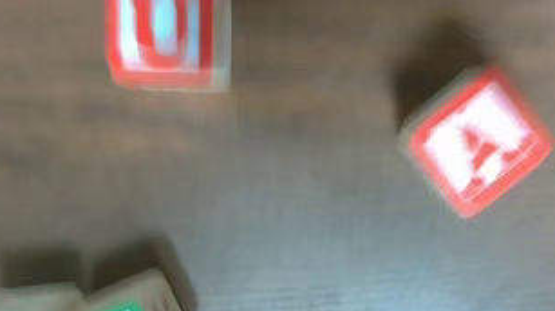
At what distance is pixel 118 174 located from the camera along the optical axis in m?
0.21

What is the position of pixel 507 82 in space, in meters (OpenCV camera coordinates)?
(0.076, -0.024, 0.192)

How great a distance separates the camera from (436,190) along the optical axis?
0.20 meters

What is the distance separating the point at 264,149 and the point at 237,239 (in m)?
0.03

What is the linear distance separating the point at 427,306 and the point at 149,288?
0.10 m

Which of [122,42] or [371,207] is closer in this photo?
[122,42]

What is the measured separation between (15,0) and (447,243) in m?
0.17

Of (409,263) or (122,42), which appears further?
(409,263)

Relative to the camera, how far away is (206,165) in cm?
20.4

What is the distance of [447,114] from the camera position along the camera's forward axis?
0.17 metres

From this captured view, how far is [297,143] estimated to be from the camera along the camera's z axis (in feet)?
0.66

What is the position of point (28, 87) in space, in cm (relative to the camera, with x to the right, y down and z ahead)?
(-8.5, -2.3, 20.7)

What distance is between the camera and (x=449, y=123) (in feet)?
0.54

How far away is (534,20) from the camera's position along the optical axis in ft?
0.62

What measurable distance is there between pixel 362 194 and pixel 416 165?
2.1 cm

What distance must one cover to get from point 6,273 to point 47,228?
2.4 centimetres

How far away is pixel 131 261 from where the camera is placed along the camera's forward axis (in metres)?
0.21

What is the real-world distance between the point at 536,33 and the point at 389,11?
0.158ft

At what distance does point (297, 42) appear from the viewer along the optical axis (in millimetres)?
198

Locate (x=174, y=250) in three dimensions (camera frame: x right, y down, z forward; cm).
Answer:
(-3.6, 3.4, 20.8)

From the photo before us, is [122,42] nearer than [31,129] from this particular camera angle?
Yes
